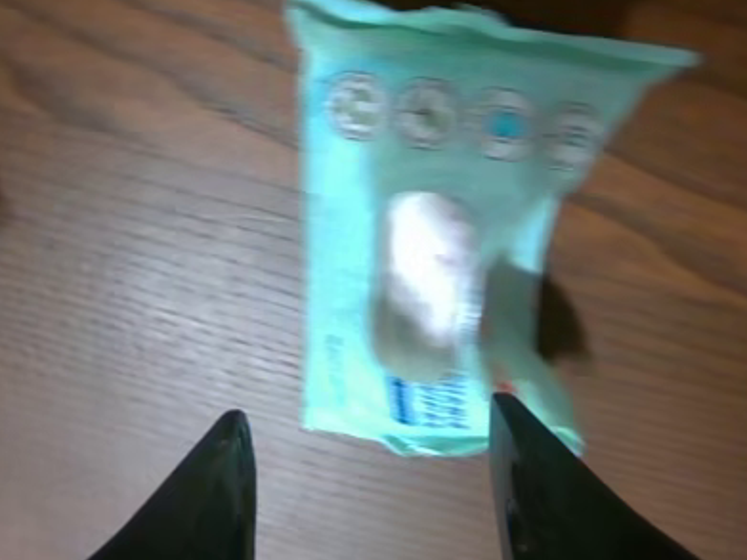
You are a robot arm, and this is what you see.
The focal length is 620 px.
Do your fingertips sit right of the packet @ (463, 107)? Answer: No.
What's the vertical direction in the image for the gripper to retreat from the packet @ (463, 107)? Answer: Down.
Would 0.1 m of travel straight ahead put the fingertips short of the packet @ (463, 107)? Answer: No.
